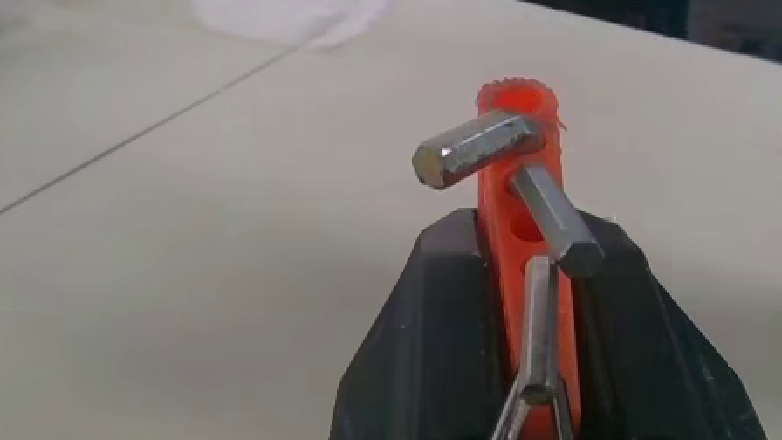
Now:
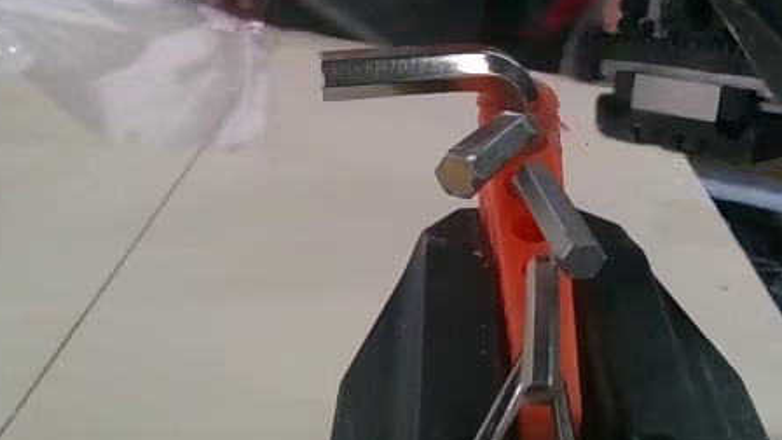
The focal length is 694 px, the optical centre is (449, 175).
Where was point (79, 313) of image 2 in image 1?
[119, 144]
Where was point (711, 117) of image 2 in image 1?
moved
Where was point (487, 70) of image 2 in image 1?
moved
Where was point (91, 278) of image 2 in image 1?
[145, 122]
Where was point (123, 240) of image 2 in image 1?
[189, 101]
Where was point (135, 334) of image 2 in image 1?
[161, 168]
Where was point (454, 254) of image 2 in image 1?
on the gripper
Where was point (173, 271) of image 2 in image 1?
[223, 131]
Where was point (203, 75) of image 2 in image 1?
out of view
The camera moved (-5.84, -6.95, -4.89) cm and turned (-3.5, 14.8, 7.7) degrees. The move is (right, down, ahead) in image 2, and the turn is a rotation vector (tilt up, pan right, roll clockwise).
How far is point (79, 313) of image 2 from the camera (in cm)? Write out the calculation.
Match in image 1: (119, 144)
Lens distortion: small
With the camera's turn undone = (119, 144) rotated by (3.5, -14.8, -7.7) degrees = (-144, 158)
Shift in x = -144 - 79 = -223 px
Pixels from centre = -144 - 449 = -593 px
Depth = (focal length * move right - pixels from centre * move ahead) / shift = (694 * (-5.84) - (-593) * (-4.89)) / (-223) = (-4052.96 - 2899.77) / (-223) = -6952.73 / (-223) = 31.2 cm
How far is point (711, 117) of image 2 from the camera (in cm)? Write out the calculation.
Match in image 1: it moved, so can't triangulate
Depth by eye: about 11.9 cm
